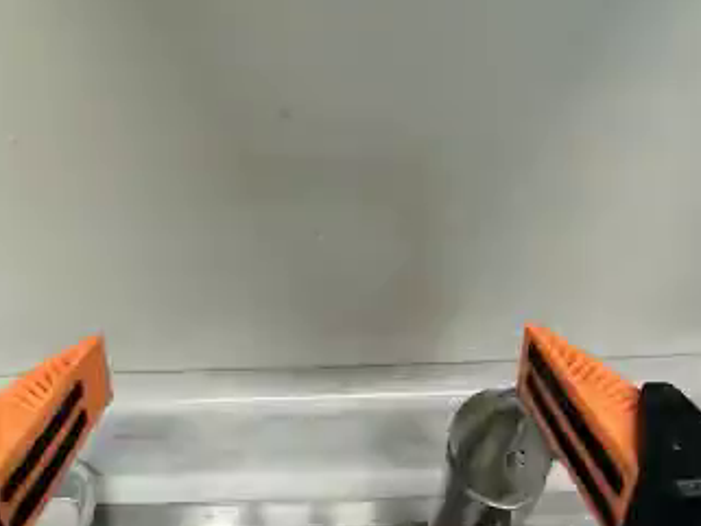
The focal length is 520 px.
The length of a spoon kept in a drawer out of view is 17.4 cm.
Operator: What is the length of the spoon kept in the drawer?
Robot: 17.4 cm
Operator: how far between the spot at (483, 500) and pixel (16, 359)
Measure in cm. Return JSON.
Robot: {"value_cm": 32.1}
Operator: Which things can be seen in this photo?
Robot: Two orange and black gripper fingers, a shiny round metal object, a pale ledge and a plain grey surface are in view.
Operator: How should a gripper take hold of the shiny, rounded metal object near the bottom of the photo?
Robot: Close the fingers gently on opposite sides of it, since smooth metal can slip, and don't force it if it turns out to be fixed in place.
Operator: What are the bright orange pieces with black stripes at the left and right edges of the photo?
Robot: They are the fingers of the gripper.
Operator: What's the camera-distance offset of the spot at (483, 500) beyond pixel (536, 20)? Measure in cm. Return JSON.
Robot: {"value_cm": 3.6}
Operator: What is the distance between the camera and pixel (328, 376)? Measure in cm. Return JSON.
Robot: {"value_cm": 39.0}
